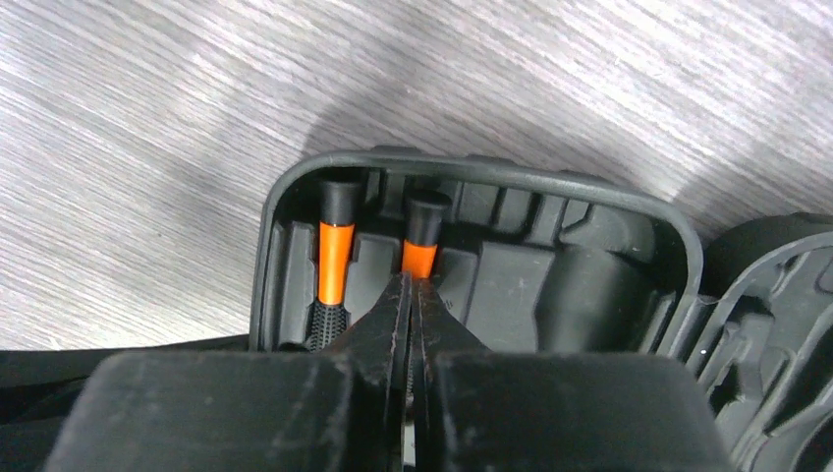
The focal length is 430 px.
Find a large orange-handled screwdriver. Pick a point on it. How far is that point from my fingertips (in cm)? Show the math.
Where the fingertips would meet: pixel (410, 285), depth ≈ 14.9 cm
Large orange-handled screwdriver: pixel (426, 202), depth ≈ 13.8 cm
Forward = object depth - fingertip depth = 13.8 - 14.9 = -1.1 cm
Right of the fingertips ≈ 0.6 cm
Down from the fingertips ≈ -2.8 cm
Straight-line distance = √(forward² + right² + down²) = √((-1.1)² + 0.6² + (-2.8)²) = 3.1 cm
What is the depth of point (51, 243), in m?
0.183
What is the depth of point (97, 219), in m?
0.177
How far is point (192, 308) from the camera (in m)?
0.193
